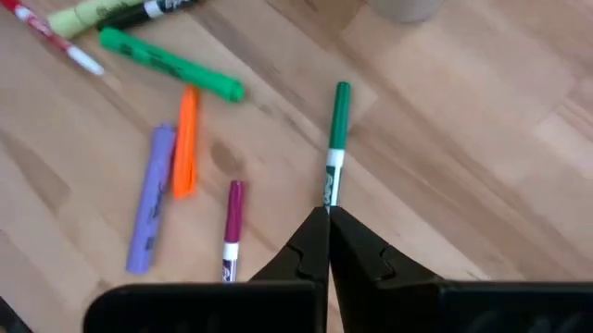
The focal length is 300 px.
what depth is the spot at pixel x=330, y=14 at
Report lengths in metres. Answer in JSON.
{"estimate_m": 0.212}

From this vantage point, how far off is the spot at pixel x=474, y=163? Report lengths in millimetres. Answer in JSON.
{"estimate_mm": 199}

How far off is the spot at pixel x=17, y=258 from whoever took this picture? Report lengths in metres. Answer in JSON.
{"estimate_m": 0.279}

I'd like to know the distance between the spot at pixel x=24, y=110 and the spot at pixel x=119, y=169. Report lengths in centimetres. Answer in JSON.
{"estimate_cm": 11.2}

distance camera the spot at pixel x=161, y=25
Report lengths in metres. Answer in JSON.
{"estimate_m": 0.238}

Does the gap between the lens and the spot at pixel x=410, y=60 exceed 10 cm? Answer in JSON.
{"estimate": true}

